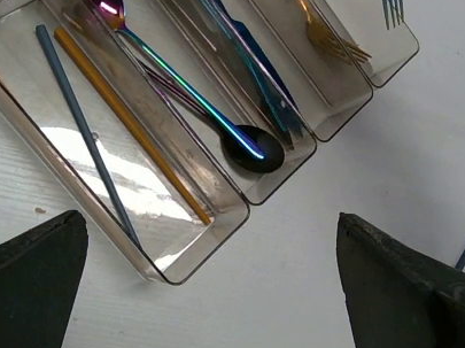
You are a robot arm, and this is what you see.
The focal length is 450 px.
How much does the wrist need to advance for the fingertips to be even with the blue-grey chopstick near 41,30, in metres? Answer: Approx. 0.208 m.
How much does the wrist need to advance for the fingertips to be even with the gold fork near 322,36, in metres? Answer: Approx. 0.298 m.
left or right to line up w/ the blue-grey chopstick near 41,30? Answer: Left.
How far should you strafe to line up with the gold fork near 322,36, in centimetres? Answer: Right: 9.7 cm.
